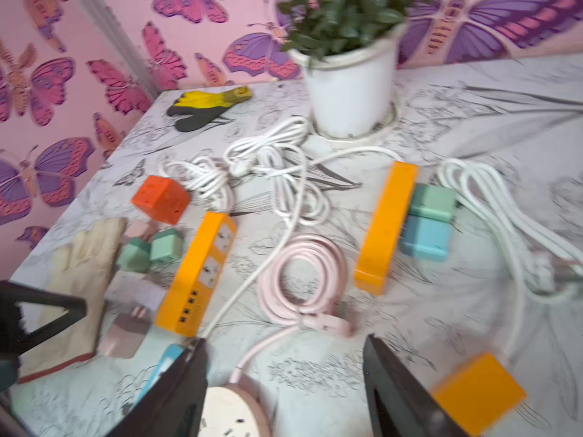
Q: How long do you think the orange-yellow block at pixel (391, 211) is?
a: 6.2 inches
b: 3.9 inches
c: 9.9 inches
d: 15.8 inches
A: a
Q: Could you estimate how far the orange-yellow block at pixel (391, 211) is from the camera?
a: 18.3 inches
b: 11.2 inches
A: b
